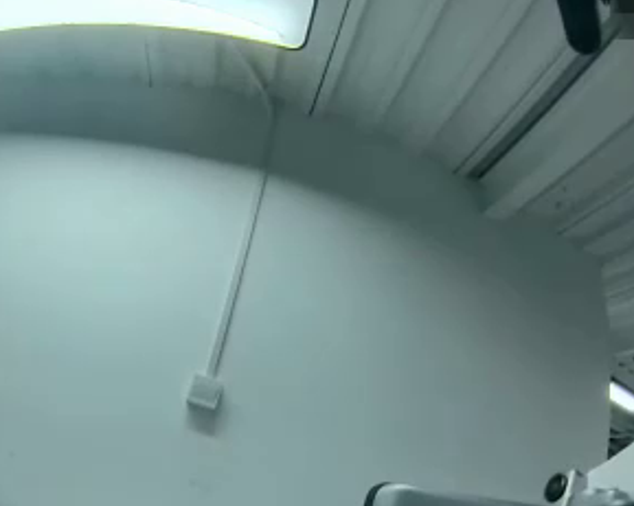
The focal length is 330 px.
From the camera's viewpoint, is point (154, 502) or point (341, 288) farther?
point (341, 288)

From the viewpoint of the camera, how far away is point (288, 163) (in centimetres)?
138.2

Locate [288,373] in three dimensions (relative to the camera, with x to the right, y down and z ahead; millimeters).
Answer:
(-74, 362, 978)

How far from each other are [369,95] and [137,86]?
100.2 cm

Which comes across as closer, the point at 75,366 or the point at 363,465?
the point at 75,366

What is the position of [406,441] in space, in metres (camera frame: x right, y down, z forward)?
(0.334, 0.590, 1.018)

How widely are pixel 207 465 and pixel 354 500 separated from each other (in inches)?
19.01

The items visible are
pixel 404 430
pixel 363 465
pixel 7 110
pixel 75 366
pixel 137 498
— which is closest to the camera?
pixel 137 498

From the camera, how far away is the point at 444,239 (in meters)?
1.476

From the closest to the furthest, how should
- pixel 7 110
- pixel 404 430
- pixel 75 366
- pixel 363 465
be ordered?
pixel 75 366 → pixel 363 465 → pixel 404 430 → pixel 7 110

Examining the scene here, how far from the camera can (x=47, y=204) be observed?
97.8cm

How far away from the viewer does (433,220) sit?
1.506 metres

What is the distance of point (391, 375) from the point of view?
1103 millimetres

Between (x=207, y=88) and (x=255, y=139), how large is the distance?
1.242ft

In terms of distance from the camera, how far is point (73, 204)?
1010 millimetres

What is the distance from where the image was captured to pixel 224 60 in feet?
4.513

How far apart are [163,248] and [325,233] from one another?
0.578 m

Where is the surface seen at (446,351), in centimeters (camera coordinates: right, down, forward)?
(48.9, 33.3, 123.0)

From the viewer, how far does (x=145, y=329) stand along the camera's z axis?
88.4 centimetres

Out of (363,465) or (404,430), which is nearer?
(363,465)

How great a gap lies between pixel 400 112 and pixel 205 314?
121.2 cm

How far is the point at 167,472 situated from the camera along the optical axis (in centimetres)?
70.9

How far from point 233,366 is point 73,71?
1.588m
